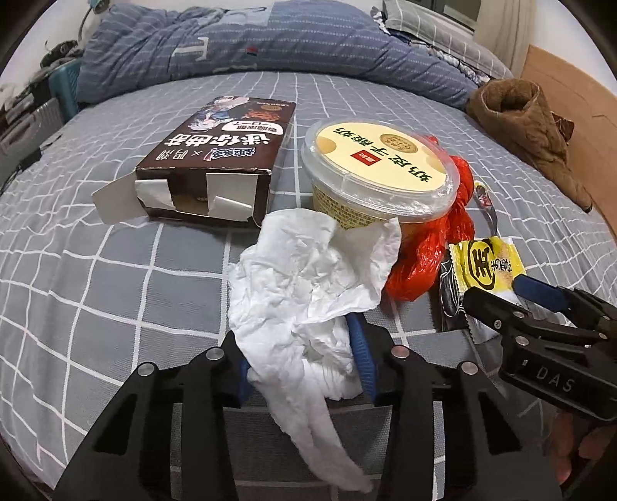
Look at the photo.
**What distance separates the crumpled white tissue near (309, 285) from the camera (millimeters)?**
95 millimeters from the camera.

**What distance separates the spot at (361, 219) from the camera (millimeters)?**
98 millimeters from the camera.

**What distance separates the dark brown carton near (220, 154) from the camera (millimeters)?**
121 millimeters from the camera.

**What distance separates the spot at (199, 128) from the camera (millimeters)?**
144 millimeters from the camera.

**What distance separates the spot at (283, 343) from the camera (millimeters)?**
84 millimeters from the camera.

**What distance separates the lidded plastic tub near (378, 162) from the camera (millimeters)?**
102 millimeters from the camera.

